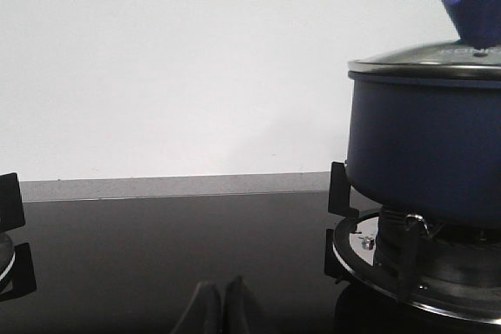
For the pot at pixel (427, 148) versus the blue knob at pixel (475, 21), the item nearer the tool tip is the pot.
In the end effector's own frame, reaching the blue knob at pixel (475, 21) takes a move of 16.1 cm to the right, 7.7 cm up and 19.1 cm forward.
